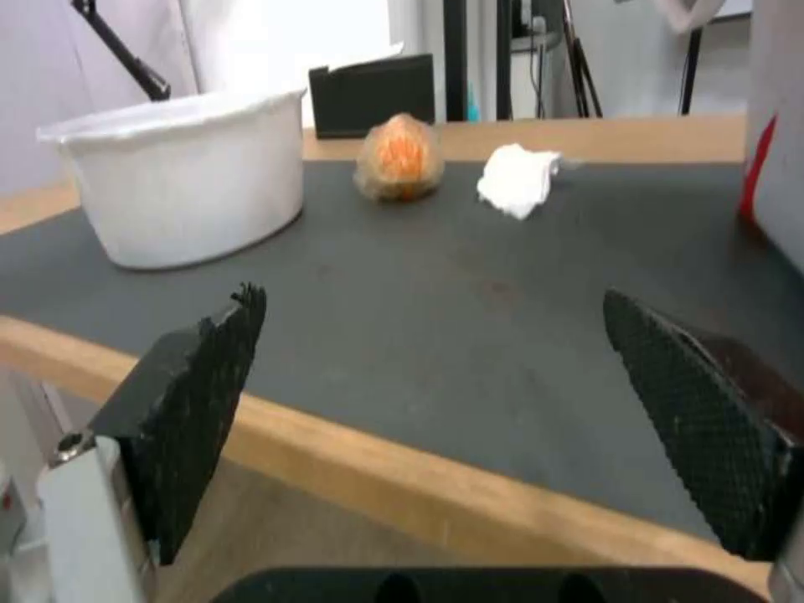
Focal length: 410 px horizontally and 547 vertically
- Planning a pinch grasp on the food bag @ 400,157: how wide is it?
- 86 millimetres
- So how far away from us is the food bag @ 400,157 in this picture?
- 402 millimetres
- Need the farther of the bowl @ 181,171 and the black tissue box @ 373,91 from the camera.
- the black tissue box
